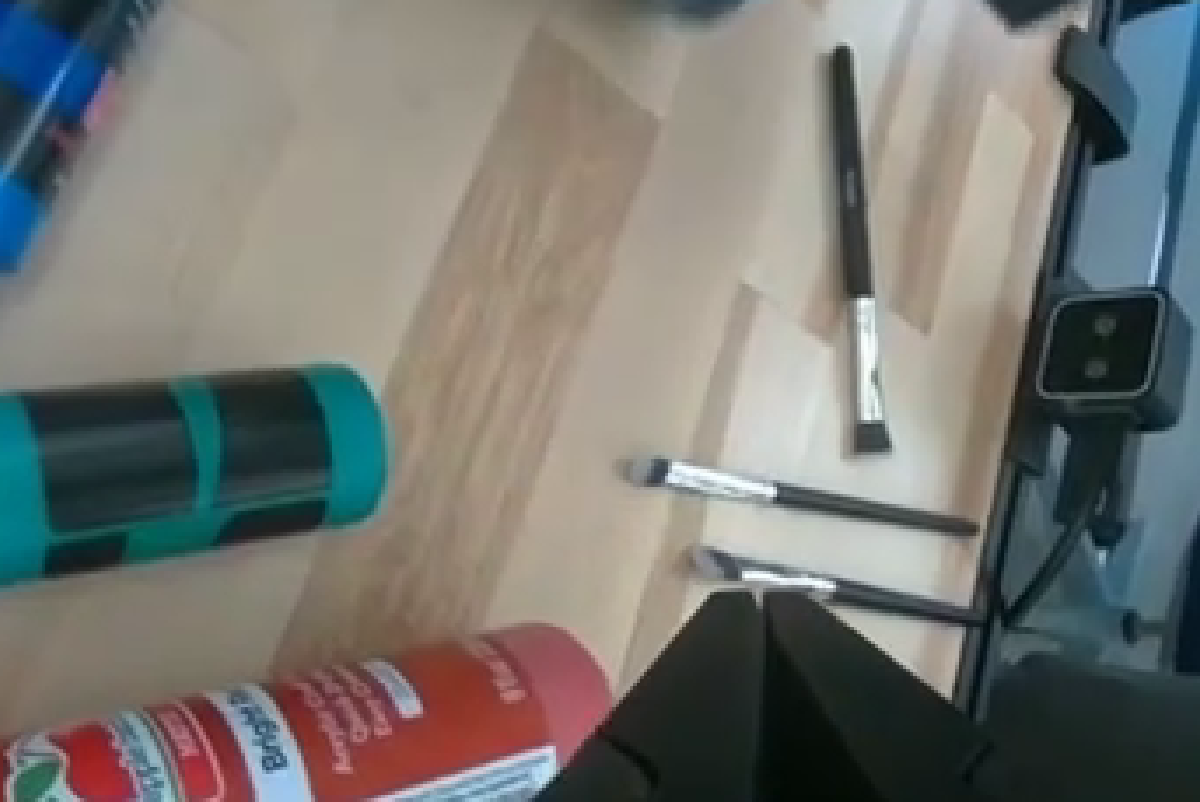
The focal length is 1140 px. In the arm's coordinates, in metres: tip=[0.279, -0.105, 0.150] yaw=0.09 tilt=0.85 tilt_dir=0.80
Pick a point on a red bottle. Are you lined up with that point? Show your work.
Red bottle: pixel (145, 793)
Spot straight below the gripper: (211, 619)
Error right in the picture ≈ -0.023 m
Error up in the picture ≈ -0.027 m
Picture right, in the arm's axes = (cos(yaw), sin(yaw)) = (cos(0.09), sin(0.09)) = (0.996, 0.090)
Picture up, in the arm's axes = (-sin(yaw), cos(yaw)) = (-0.090, 0.996)
Move = error right × picture right + error up × picture up = -0.023 × (0.996, 0.090) + (-0.027) × (-0.090, 0.996) = (-0.020, -0.029) m
Target = tip + move = (0.279, -0.105) + (-0.020, -0.029) = (0.259, -0.134) m
Length of the move = √((-0.020)² + (-0.029)²) = 0.035 m
Lined up (within 0.02 m)? 0.035 ≥ 0.02, so no
